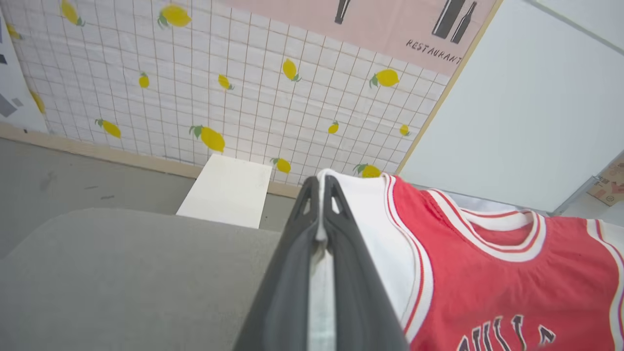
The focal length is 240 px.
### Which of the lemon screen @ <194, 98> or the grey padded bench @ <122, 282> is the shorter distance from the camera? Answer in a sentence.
Between the lemon screen @ <194, 98> and the grey padded bench @ <122, 282>, the one closer to the camera is the grey padded bench.

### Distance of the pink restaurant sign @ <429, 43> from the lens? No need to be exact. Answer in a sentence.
The pink restaurant sign @ <429, 43> appears at a camera distance of 0.65 m.

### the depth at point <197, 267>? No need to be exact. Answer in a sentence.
The range from the camera to point <197, 267> is 0.33 m.

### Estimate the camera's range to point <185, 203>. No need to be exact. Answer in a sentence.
The z-distance from the camera to point <185, 203> is 0.68 m.

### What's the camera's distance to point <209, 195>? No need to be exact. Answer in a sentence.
Point <209, 195> sits 0.72 m from the camera.

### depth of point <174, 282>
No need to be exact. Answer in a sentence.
The depth of point <174, 282> is 0.30 m.

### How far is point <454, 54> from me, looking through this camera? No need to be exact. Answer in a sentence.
The depth of point <454, 54> is 0.67 m.

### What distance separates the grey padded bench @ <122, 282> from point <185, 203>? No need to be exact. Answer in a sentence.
The actual distance between the grey padded bench @ <122, 282> and point <185, 203> is close to 0.41 m.

